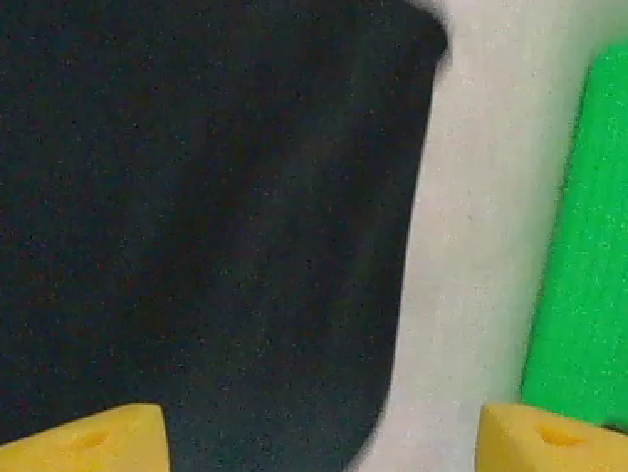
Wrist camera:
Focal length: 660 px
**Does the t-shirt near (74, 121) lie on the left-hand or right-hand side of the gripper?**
left

